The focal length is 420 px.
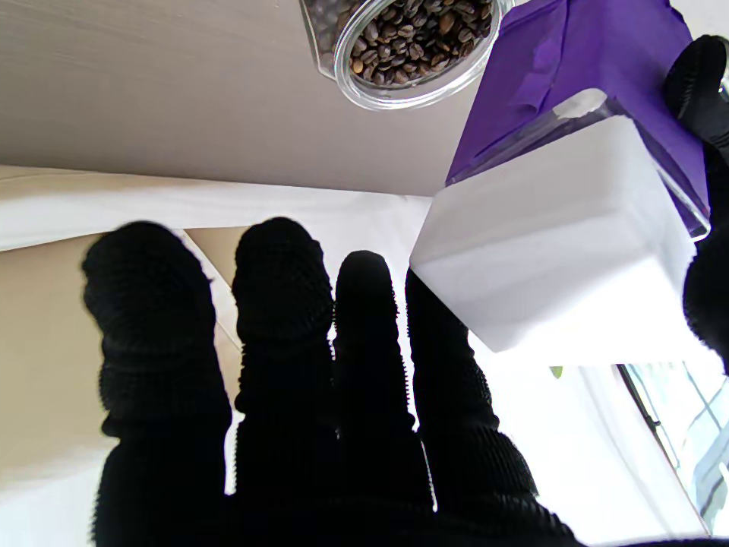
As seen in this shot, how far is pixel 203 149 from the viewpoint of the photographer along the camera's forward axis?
0.449m

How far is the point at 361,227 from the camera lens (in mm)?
633

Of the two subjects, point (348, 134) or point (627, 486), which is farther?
point (627, 486)

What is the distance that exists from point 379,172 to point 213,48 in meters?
0.334

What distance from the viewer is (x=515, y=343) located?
109 mm

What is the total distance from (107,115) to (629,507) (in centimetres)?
90.6

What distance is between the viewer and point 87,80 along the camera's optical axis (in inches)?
12.73

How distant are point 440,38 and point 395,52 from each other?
0.085 ft

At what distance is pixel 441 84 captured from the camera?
25.5cm

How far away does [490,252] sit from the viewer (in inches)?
3.49

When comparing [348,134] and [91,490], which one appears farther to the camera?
[348,134]

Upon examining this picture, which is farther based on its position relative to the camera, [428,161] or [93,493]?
[428,161]

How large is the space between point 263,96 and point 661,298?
401 millimetres

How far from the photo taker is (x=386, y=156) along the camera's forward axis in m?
0.596

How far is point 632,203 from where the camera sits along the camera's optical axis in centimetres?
8.0

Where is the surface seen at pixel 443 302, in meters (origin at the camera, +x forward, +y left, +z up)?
(0.106, -0.020, -0.007)

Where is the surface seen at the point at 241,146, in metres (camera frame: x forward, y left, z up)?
(0.467, 0.140, 0.146)
